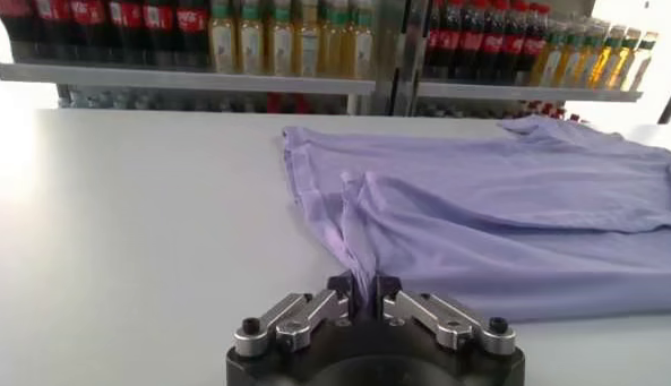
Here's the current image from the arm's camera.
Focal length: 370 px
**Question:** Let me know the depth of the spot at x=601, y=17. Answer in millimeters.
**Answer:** It's roughly 1409 millimeters from the lens.

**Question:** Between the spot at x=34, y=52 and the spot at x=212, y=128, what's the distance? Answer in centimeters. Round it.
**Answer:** Just about 71 centimeters.

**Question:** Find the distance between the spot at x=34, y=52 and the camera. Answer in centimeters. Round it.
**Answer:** Maybe 84 centimeters.

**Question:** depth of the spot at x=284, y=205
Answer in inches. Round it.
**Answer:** Somewhere near 12 inches.

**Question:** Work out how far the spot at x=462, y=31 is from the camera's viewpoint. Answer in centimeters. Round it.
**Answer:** That's 104 centimeters.

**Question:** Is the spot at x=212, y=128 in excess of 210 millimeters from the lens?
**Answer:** yep

